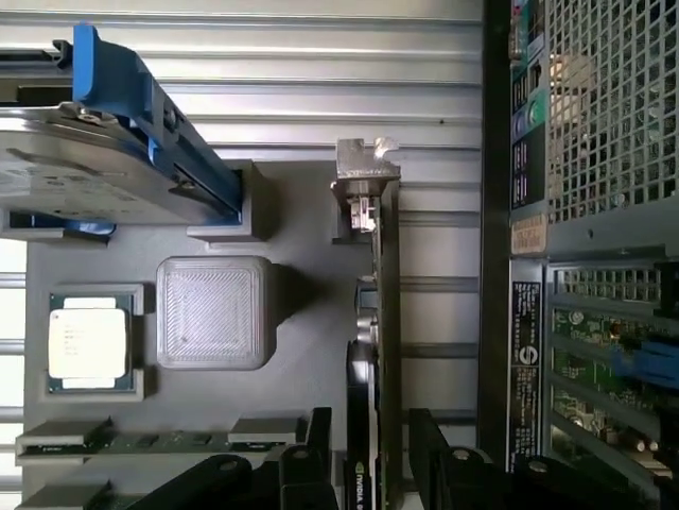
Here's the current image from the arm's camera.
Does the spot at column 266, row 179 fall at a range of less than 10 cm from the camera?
no
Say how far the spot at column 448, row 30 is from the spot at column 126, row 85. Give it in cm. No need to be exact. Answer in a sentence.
They're about 22 cm apart.
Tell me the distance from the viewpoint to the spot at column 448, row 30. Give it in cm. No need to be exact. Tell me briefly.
About 25 cm.
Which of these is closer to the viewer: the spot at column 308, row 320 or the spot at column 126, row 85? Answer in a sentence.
The spot at column 126, row 85 is in front.
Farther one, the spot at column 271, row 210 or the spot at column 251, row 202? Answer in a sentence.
I'd go with the spot at column 271, row 210.
